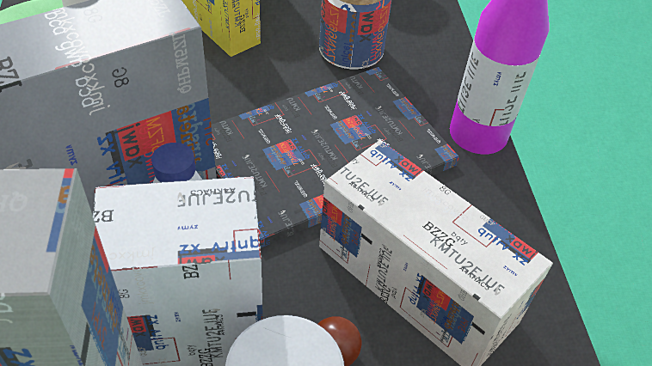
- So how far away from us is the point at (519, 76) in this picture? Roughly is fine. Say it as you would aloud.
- sixty-two centimetres
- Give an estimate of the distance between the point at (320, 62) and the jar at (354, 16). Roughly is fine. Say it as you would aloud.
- eight centimetres
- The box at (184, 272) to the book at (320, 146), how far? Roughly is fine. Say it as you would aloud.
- thirty centimetres
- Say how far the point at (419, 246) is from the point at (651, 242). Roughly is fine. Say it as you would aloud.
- one hundred fifteen centimetres
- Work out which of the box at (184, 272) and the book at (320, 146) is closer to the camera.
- the box
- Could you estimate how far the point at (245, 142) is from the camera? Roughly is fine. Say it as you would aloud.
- sixty-seven centimetres
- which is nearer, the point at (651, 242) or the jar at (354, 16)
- the jar at (354, 16)
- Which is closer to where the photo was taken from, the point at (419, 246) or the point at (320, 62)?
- the point at (419, 246)
